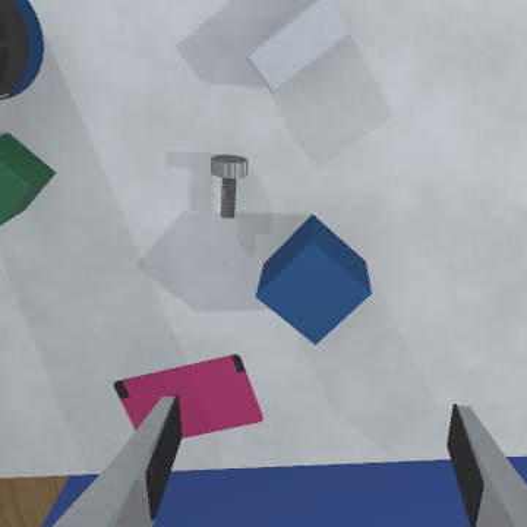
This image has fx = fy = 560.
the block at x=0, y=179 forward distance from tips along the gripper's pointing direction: 5.7 inches
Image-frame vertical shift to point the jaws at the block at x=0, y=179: Up
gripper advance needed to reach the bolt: 6.4 inches
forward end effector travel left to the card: 6.8 inches
